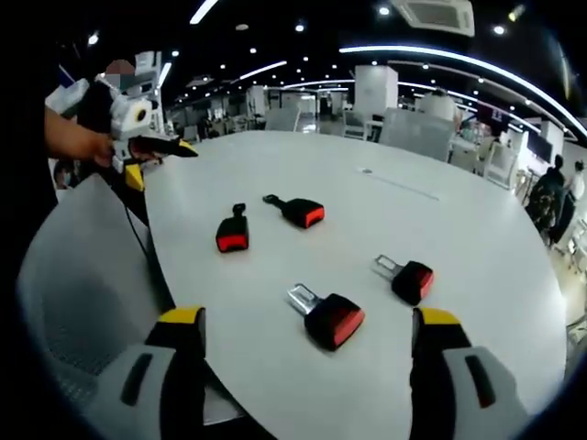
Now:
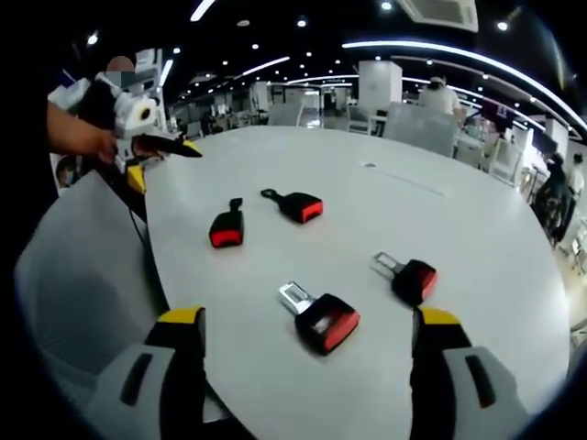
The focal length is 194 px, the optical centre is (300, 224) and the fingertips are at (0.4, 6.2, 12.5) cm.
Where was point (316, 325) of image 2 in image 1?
[324, 324]
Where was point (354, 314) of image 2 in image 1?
[359, 312]
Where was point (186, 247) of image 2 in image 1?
[193, 252]
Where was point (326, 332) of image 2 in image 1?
[334, 329]
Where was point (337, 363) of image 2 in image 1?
[343, 361]
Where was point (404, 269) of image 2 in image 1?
[402, 270]
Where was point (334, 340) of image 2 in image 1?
[341, 337]
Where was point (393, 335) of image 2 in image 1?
[394, 333]
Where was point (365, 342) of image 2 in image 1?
[368, 341]
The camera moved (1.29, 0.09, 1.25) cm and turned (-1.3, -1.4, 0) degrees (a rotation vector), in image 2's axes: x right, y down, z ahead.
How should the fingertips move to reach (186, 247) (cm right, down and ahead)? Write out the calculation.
In image 1: (193, 252)
Lens distortion: too large to triangulate
Depth by eye ≈ 28.2 cm
Right of the camera ≈ -18.9 cm
Down from the camera ≈ 3.8 cm
Offset = (right, down, depth) - fingertips = (-18.9, 3.8, 28.2) - (0.4, 6.2, 12.5) = (-19.3, -2.4, 15.7) cm
Would closing now pinch that exact spot? no
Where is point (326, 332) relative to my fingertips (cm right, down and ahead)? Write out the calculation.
In image 1: (334, 329)
Lens distortion: too large to triangulate
Depth by eye ≈ 14.6 cm
Right of the camera ≈ 2.2 cm
Down from the camera ≈ 9.2 cm
Offset = (right, down, depth) - fingertips = (2.2, 9.2, 14.6) - (0.4, 6.2, 12.5) = (1.8, 3.0, 2.1) cm
Would closing now pinch that exact spot? no
